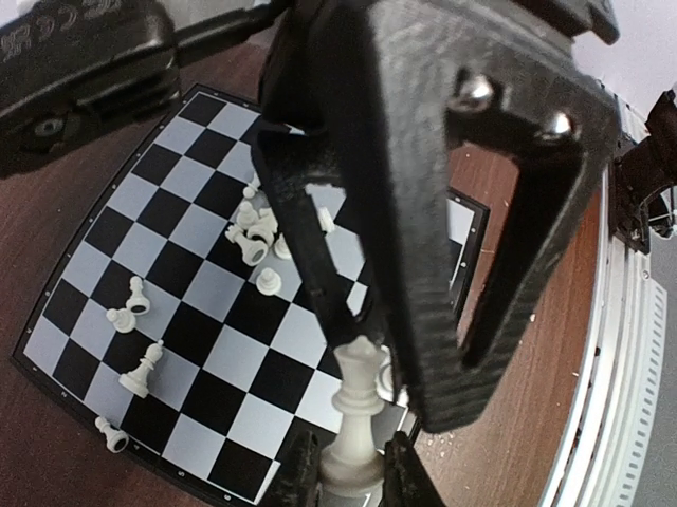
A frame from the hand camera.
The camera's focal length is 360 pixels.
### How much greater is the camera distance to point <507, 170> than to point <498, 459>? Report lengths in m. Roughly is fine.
0.09

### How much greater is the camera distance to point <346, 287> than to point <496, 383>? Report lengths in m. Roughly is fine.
0.16

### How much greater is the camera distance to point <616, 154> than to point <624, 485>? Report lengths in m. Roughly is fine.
0.13

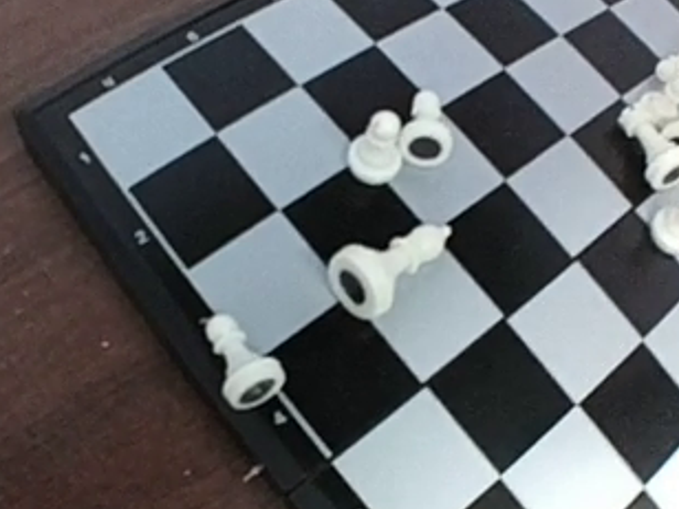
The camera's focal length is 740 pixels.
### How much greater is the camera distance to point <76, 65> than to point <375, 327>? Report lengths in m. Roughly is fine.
0.04

